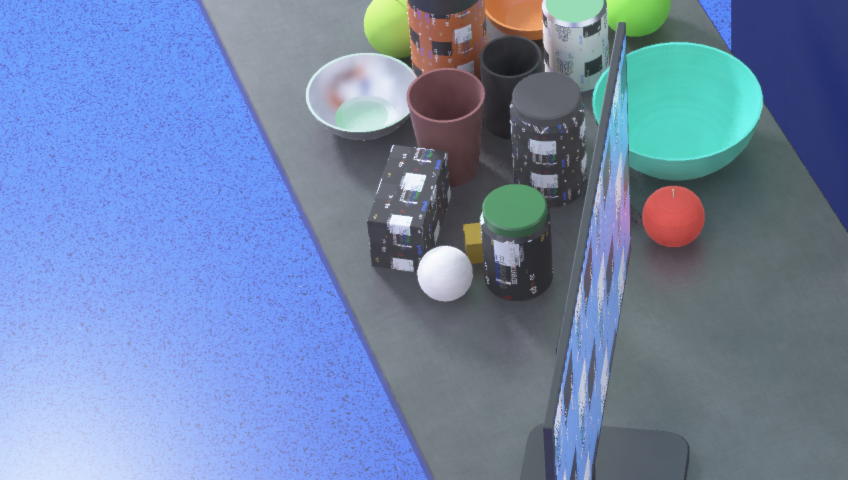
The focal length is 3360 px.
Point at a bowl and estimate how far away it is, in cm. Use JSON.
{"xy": [361, 95], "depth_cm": 388.5}
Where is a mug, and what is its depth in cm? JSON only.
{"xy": [504, 76], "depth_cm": 375.8}
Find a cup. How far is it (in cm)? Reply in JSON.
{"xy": [449, 118], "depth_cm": 379.0}
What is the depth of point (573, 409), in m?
3.100
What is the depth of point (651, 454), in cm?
348.0
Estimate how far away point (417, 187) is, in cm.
368.1
